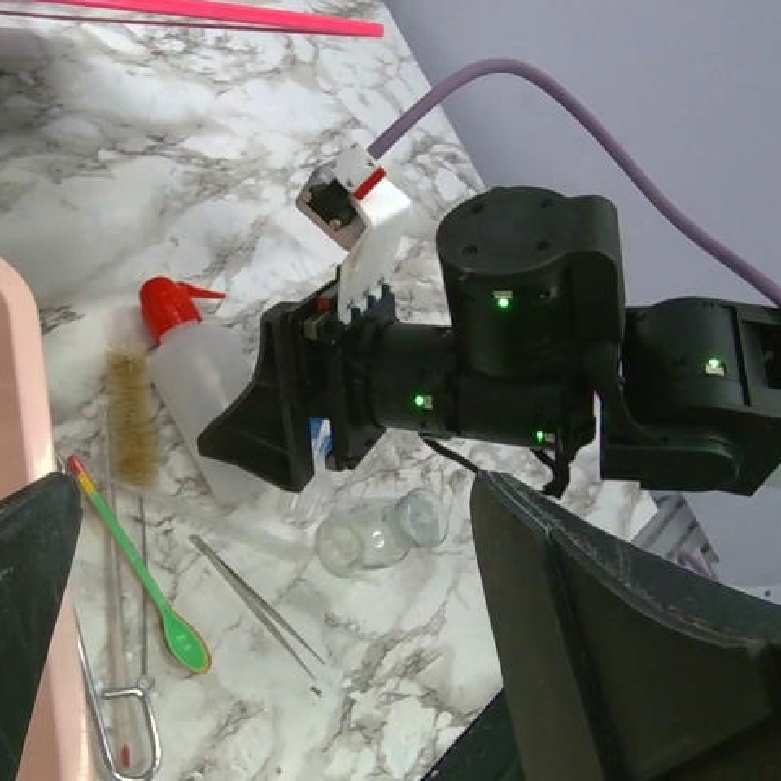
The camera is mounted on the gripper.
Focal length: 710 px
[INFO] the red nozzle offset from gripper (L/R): 8 cm left
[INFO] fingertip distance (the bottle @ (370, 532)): 33 cm
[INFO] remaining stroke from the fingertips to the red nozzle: 26 cm
